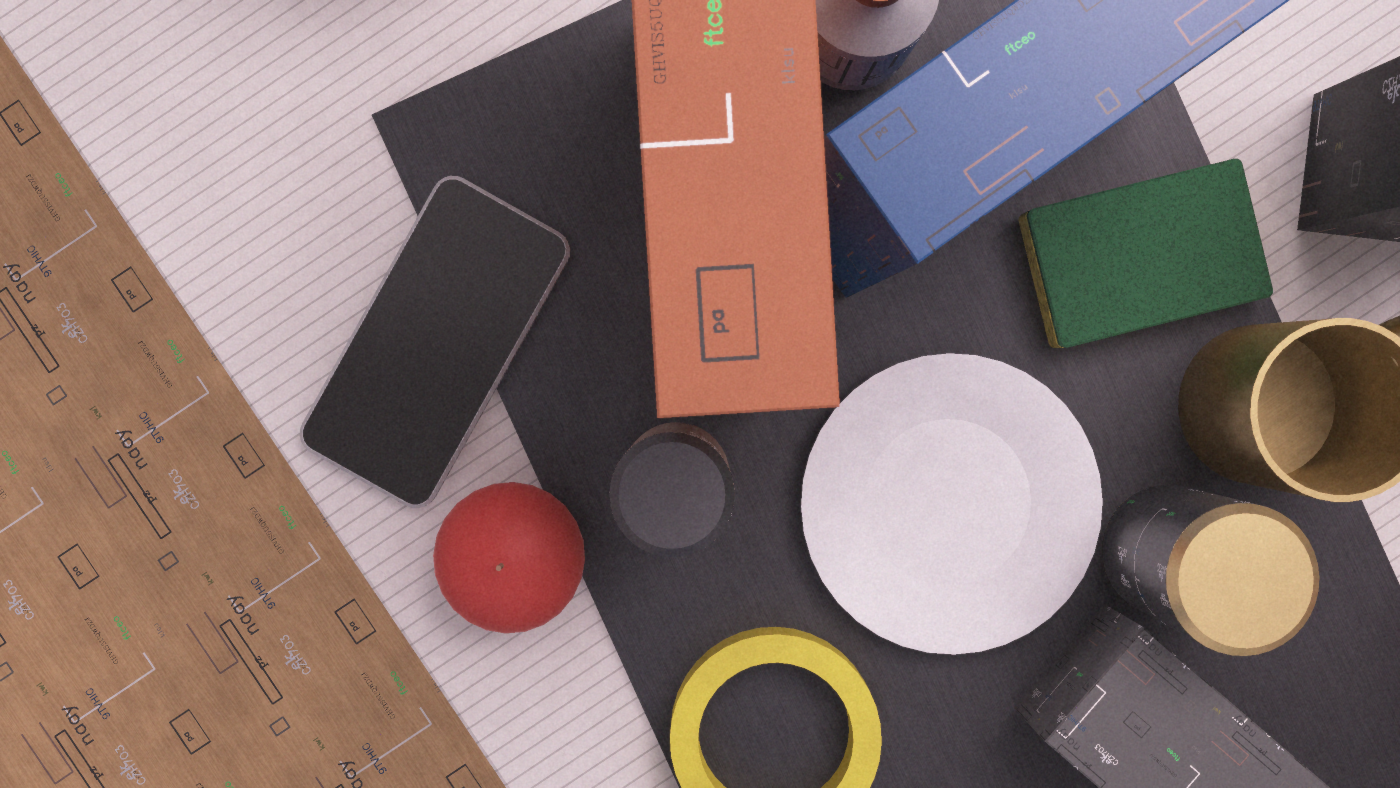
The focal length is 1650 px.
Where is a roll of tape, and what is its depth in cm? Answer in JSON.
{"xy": [775, 651], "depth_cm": 80.6}
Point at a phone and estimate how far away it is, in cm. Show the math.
Position in the image: (434, 342)
Edge pixels: (358, 478), (511, 205)
Span in pixels = √((511 − 358)² + (478 − 205)²) = 313 px
Real span ≈ 15.6 cm
Distance = focal length × real span / span in pixels = 1650 × 15.6 / 313 = 82.2 cm
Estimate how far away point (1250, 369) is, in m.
0.731
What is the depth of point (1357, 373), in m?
0.787
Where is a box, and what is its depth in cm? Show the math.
Position in the image: (735, 206)
Edge pixels: (644, 209), (826, 198)
Span in pixels = √((826 − 644)² + (209 − 198)²) = 182 px
Real span ≈ 5.5 cm
Distance = focal length × real span / span in pixels = 1650 × 5.5 / 182 = 49.9 cm
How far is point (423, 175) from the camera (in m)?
0.826
